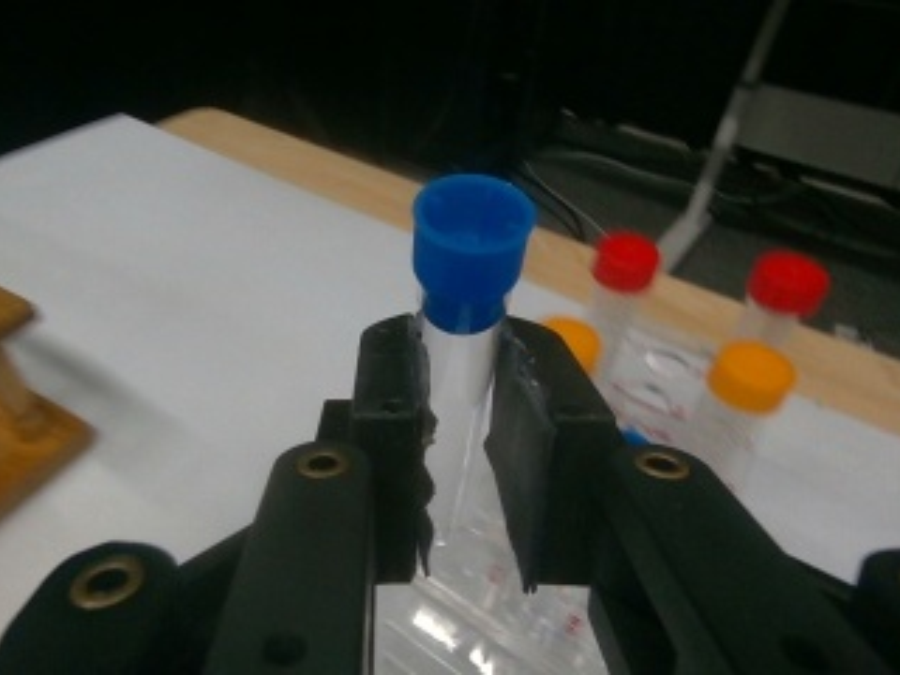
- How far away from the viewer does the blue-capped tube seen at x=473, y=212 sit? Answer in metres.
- 0.072 m
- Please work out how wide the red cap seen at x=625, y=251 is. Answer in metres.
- 0.019 m
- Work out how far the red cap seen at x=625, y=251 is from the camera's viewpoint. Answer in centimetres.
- 20.2 cm
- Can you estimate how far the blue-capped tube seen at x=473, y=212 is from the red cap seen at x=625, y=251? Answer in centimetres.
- 14.7 cm
